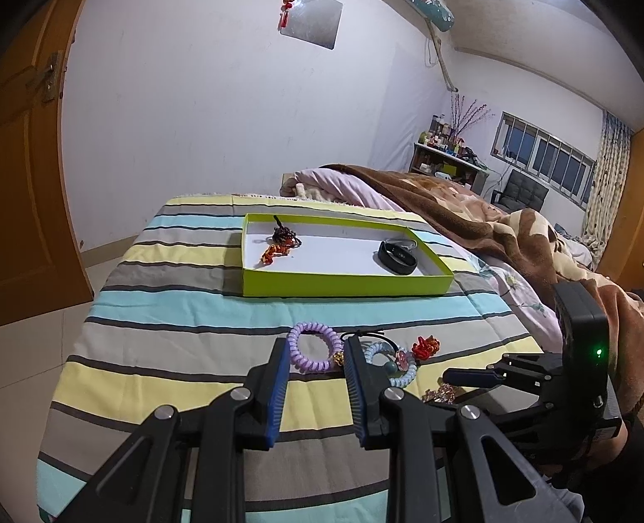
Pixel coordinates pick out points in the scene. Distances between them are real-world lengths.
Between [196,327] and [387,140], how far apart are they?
2205mm

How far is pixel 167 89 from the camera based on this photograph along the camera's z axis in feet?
2.690

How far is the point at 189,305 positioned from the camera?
231 mm

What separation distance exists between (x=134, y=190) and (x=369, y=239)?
3.853 ft

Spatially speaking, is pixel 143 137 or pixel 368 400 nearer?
pixel 368 400

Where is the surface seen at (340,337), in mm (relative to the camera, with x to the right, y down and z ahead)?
(18, 72, 238)

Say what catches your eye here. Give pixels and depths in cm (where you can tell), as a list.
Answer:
- wooden door (19, 179)
- brown blanket (506, 225)
- tray (344, 283): 27.9 cm
- purple tie (315, 326)

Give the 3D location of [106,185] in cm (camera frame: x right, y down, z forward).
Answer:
(-101.2, -38.5, 85.2)

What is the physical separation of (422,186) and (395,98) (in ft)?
4.186

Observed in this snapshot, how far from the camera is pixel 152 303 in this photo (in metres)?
0.219

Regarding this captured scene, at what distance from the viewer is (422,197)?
803 mm

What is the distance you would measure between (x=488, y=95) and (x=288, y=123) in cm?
224.0

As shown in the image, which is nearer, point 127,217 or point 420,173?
point 127,217

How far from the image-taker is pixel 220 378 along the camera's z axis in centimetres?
17.5

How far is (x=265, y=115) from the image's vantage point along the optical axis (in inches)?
48.58

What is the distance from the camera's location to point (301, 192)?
812mm

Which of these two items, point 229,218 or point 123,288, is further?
point 229,218

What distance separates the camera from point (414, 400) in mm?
70
